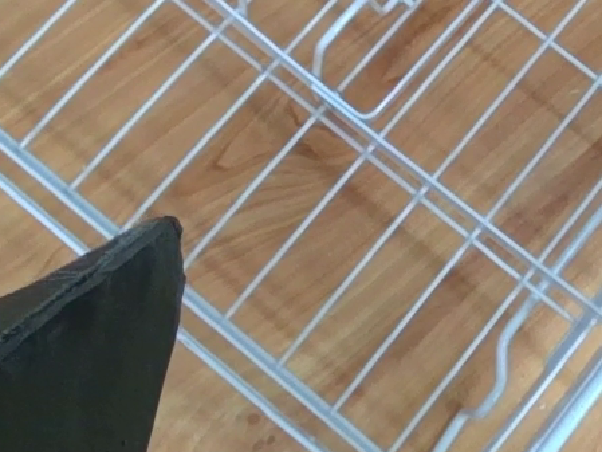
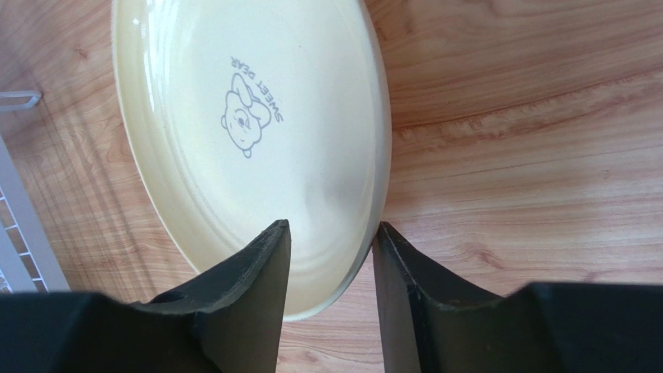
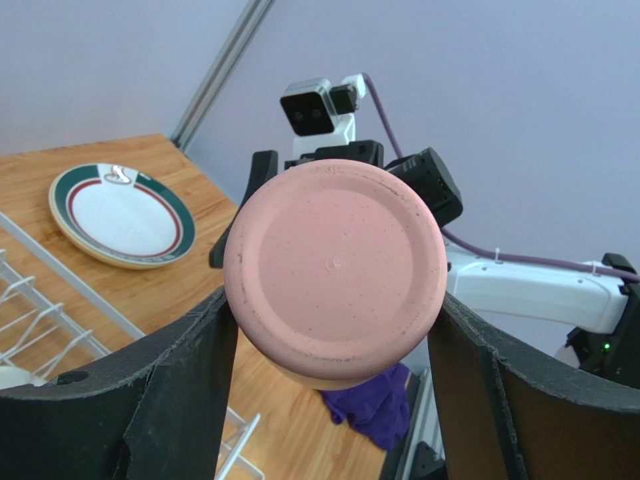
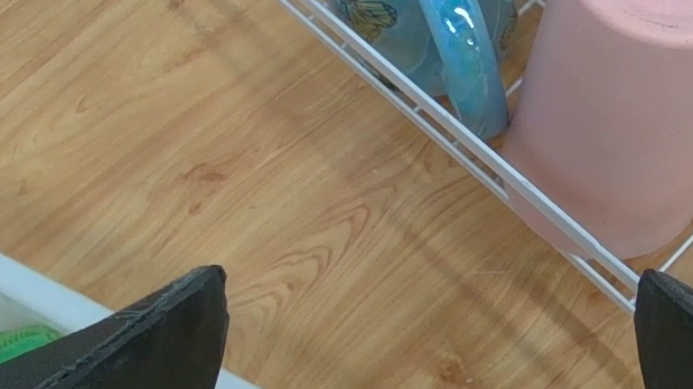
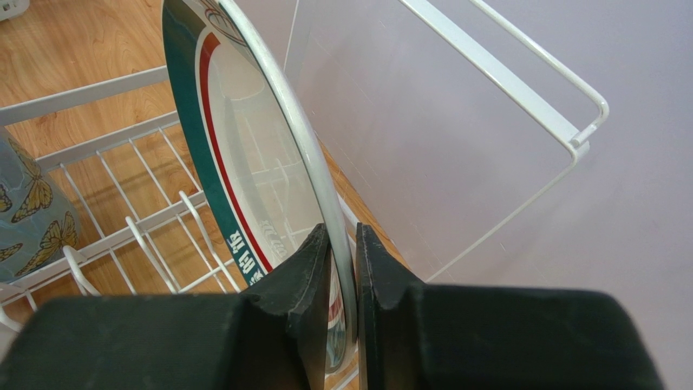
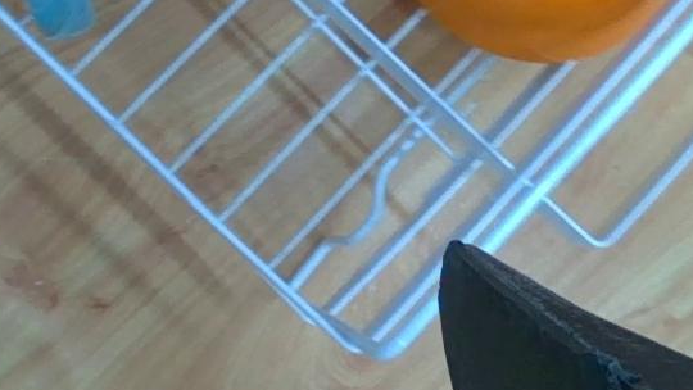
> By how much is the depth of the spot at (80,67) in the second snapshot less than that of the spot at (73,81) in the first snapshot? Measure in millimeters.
129 millimetres
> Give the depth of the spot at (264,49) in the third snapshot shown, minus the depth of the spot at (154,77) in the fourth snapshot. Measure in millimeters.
385 millimetres
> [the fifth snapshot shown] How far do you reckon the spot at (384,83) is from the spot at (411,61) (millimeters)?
36 millimetres
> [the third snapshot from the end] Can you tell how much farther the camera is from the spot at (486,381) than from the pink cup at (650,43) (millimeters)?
152 millimetres
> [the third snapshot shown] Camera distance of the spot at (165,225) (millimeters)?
690 millimetres
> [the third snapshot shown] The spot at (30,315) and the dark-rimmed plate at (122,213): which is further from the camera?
The dark-rimmed plate at (122,213)
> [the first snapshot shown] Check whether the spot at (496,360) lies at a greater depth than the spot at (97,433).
Yes
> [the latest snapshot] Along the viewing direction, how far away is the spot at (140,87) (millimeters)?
354 millimetres
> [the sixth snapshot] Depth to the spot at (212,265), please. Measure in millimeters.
361 millimetres
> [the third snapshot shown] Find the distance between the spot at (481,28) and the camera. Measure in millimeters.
692 millimetres
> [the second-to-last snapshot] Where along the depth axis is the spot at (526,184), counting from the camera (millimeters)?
229 millimetres
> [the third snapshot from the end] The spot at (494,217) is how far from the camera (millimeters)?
366 millimetres
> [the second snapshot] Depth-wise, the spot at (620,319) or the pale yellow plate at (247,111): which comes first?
The spot at (620,319)
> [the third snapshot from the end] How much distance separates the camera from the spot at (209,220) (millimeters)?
410 millimetres
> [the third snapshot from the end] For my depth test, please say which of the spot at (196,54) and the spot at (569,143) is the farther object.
The spot at (196,54)
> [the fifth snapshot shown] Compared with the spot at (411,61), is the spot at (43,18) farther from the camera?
Yes
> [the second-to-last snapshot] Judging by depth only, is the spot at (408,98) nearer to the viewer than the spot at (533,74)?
No
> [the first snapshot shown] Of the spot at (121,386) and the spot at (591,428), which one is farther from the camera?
The spot at (591,428)
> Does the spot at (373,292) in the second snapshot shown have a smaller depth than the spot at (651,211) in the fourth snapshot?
Yes
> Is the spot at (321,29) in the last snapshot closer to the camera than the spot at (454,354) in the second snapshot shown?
No
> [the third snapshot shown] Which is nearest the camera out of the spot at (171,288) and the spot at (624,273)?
The spot at (624,273)
